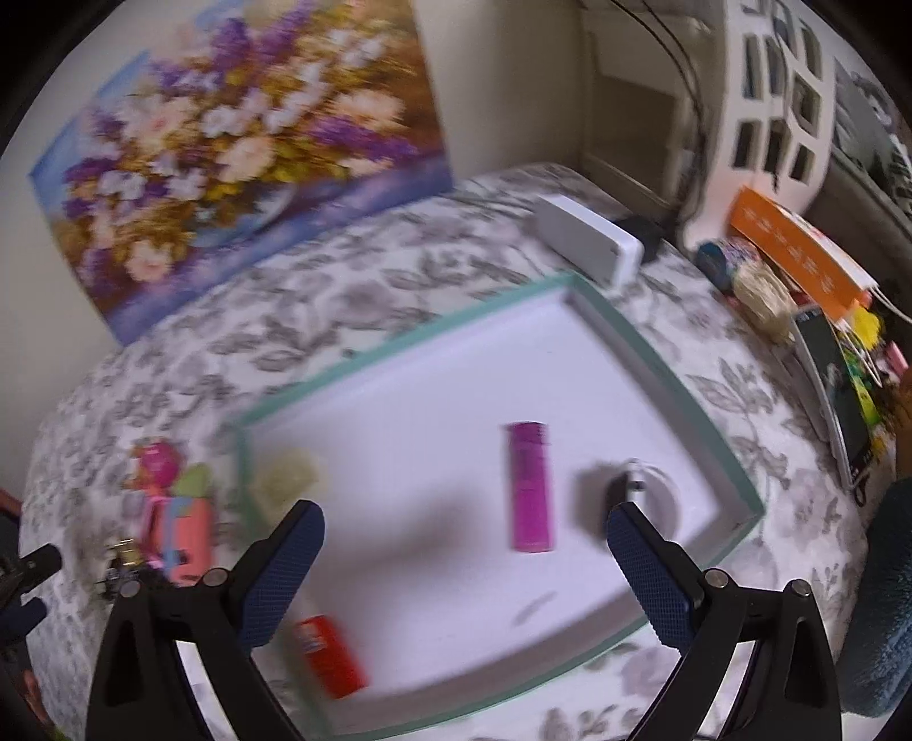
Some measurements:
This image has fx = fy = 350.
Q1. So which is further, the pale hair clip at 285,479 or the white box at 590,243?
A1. The white box sits farther back.

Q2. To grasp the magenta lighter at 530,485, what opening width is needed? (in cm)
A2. roughly 2.5 centimeters

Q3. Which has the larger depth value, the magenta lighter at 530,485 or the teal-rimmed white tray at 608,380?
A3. Looks like the teal-rimmed white tray.

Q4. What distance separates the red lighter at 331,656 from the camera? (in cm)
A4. Around 14.6 centimeters.

